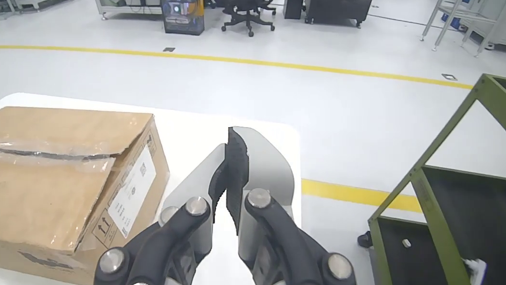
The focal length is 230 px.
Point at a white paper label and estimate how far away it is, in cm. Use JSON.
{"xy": [125, 207], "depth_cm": 34.0}
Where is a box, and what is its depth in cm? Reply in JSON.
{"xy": [35, 191], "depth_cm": 29.0}
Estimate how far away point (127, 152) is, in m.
0.342
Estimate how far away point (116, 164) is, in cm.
32.8
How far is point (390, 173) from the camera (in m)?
1.313
